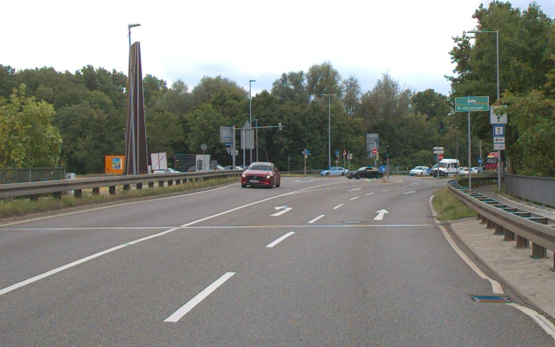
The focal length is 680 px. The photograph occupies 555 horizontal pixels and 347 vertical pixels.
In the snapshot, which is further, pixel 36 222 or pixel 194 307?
pixel 36 222

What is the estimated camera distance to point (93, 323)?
6.46m

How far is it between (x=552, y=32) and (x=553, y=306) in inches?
1414

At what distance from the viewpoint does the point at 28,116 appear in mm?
25835

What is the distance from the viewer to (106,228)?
1539 centimetres

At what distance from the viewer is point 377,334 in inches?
243

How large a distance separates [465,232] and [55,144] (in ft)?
54.6

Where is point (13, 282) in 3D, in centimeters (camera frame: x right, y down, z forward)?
(-313, 124, 844)

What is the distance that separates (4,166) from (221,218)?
977cm

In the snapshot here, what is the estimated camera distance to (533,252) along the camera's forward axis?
1103 cm

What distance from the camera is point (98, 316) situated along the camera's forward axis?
6.74 meters

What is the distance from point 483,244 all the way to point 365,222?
18.8ft

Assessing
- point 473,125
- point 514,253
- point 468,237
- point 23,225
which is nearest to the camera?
point 514,253

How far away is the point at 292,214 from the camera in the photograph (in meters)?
20.6

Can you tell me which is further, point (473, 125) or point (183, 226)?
point (473, 125)

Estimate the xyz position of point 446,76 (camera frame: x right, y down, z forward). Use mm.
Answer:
(13527, -7411, 53780)

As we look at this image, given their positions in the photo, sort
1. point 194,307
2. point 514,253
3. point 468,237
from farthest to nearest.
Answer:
1. point 468,237
2. point 514,253
3. point 194,307

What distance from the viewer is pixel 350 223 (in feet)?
58.2

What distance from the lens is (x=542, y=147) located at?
99.8 ft

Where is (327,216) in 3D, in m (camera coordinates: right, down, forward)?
(1.48, 1.21, 20.06)

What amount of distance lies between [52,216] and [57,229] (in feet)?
9.54

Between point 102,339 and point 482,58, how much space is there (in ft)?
134

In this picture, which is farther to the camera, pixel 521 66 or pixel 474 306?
pixel 521 66
